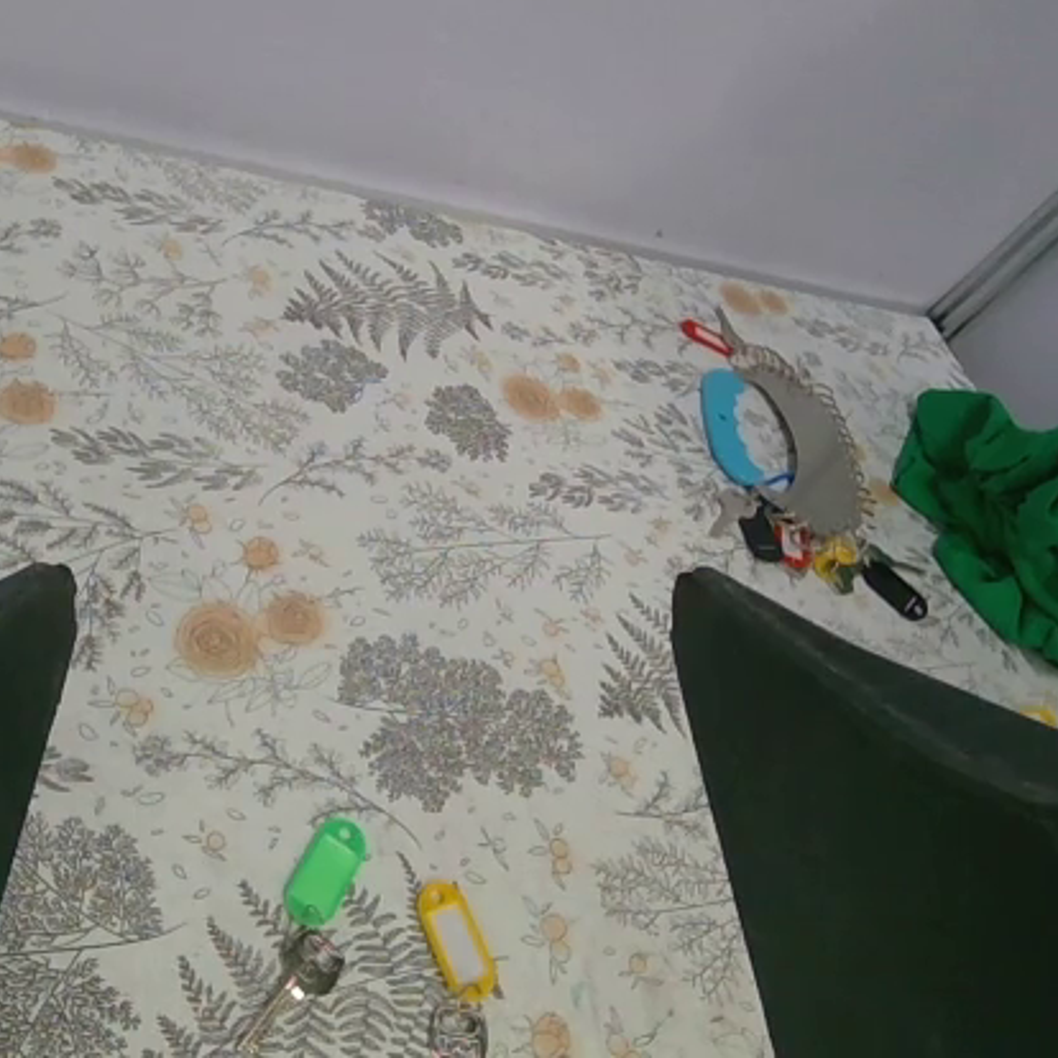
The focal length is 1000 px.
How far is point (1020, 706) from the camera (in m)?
0.650
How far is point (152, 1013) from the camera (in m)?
0.361
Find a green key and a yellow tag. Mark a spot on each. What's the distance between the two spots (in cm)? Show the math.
Green key: at (330, 859), depth ≈ 41.7 cm
Yellow tag: at (468, 967), depth ≈ 40.7 cm
Difference in the image plane ≈ 7.0 cm
Depth difference = 41.7 - 40.7 = 1.0 cm
Distance = √(difference in the image plane² + depth difference²) = √(7.0² + 1.0²) = 7.1 cm
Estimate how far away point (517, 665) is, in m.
0.519
